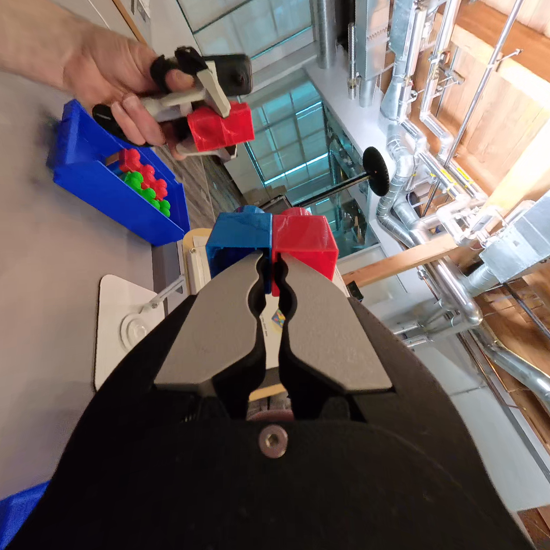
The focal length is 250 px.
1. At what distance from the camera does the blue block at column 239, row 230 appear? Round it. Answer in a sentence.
In this image, the depth of the blue block at column 239, row 230 is roughly 5 in.
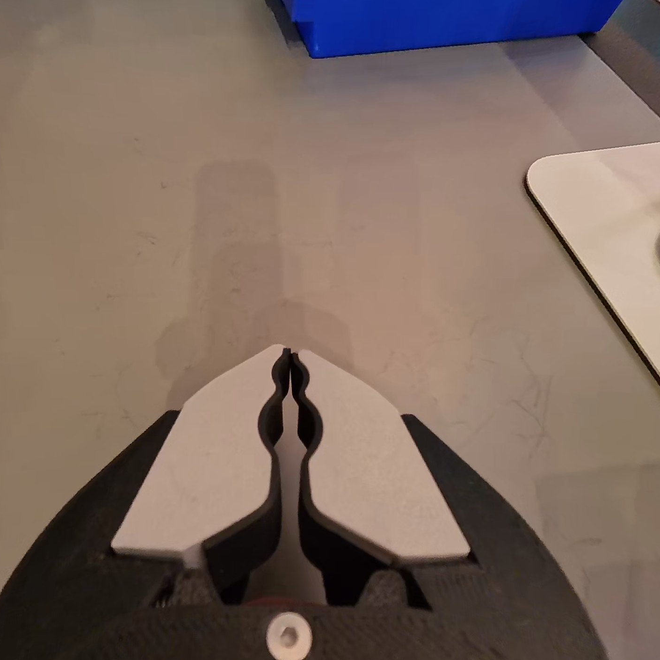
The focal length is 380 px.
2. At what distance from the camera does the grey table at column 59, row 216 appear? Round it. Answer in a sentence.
In this image, the depth of the grey table at column 59, row 216 is roughly 8 in.
